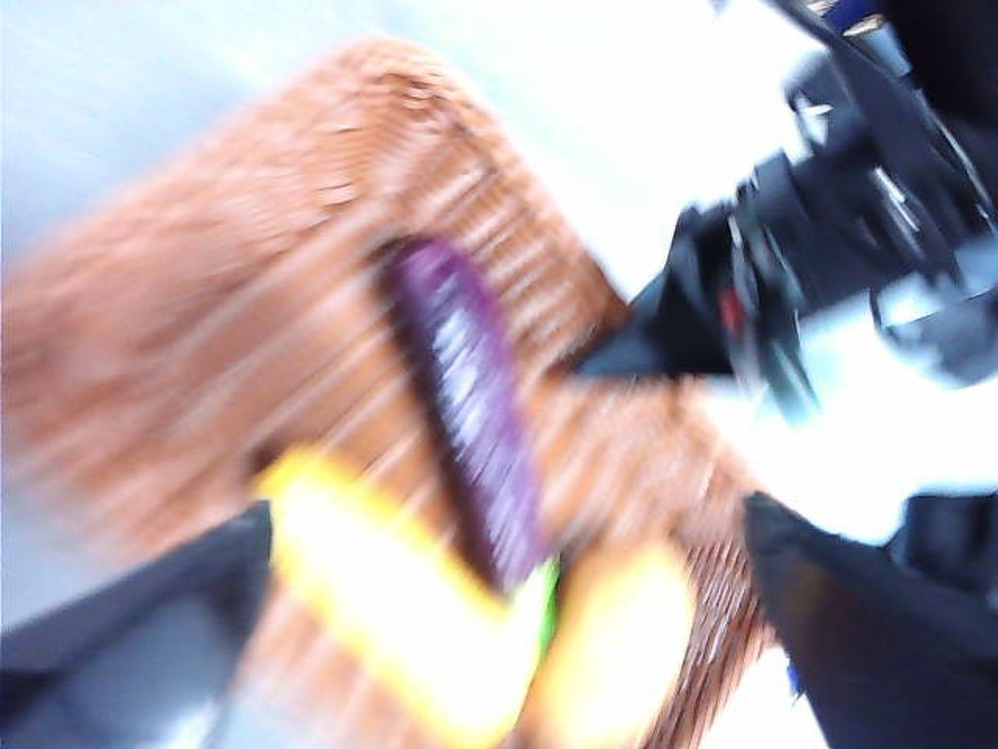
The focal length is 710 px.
1. Lateral shift needed to align the end effector with the tan potato in cm?
1.1 centimeters to the right
